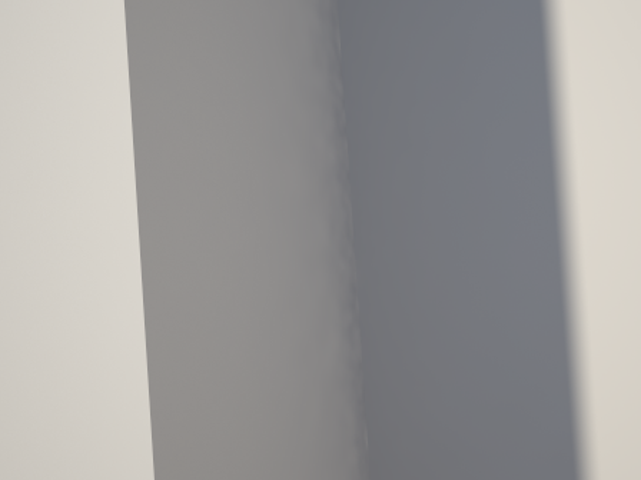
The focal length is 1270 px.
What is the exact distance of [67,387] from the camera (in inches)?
24.0

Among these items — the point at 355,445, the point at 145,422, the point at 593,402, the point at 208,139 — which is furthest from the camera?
the point at 355,445

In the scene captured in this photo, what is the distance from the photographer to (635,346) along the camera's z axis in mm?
682

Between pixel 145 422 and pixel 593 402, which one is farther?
pixel 593 402

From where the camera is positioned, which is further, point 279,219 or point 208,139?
point 279,219

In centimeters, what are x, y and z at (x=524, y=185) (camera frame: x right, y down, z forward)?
(12, -3, 72)

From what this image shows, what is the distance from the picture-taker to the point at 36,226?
2.04 ft

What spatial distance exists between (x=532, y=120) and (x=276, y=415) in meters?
0.22

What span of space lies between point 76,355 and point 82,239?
0.18ft

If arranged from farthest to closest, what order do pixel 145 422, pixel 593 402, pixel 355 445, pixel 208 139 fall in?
pixel 355 445, pixel 593 402, pixel 208 139, pixel 145 422

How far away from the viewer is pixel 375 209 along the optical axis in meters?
0.76

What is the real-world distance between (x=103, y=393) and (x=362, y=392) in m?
0.21

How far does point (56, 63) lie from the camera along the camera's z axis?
0.62 meters

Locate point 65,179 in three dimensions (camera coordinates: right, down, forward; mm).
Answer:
(-122, -29, 612)

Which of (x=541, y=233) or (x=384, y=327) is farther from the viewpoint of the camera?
(x=384, y=327)

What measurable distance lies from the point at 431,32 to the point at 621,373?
0.23 metres

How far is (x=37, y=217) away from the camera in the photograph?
621mm

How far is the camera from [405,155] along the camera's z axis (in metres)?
0.75

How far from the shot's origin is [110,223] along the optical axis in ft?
1.96

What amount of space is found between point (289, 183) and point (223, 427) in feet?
0.49

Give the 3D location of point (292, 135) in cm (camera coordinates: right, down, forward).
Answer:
(-2, -6, 72)

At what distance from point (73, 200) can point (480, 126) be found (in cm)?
25

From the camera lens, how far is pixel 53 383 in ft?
2.01
